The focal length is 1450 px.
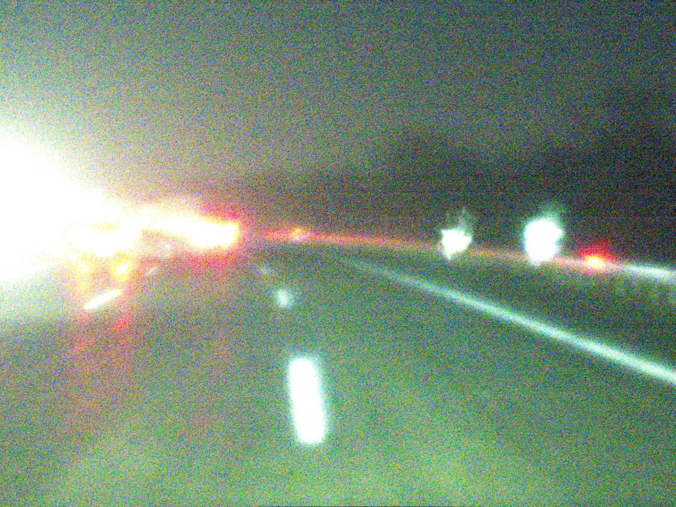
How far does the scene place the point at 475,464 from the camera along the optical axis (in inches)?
371

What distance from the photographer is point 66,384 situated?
14.1 m

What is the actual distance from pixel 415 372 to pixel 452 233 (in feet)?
131

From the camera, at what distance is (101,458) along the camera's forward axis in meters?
9.51

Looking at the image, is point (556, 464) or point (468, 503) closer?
point (468, 503)

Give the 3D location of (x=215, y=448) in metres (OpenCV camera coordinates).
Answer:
(-0.84, 1.33, 9.95)

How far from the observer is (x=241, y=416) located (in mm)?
11515

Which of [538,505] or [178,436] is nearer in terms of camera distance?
[538,505]

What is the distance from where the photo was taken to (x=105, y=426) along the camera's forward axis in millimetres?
11100

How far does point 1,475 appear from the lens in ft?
29.4

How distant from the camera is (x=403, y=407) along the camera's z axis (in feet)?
40.2

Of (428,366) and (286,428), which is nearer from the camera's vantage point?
(286,428)

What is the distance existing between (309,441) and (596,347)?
9202 mm

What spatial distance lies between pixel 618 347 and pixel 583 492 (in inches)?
396

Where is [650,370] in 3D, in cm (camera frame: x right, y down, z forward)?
(339, 126, 1571)

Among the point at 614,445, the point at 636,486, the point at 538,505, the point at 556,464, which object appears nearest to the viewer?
the point at 538,505

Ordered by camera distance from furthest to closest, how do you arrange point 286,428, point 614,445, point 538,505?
1. point 286,428
2. point 614,445
3. point 538,505

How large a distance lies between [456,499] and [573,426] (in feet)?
10.5

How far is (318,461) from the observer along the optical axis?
9.84m

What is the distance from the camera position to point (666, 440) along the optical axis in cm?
1055

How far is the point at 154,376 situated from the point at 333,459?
5.15 m

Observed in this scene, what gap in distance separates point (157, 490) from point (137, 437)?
2172mm

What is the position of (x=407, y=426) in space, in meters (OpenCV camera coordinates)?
(0.54, 1.33, 11.16)
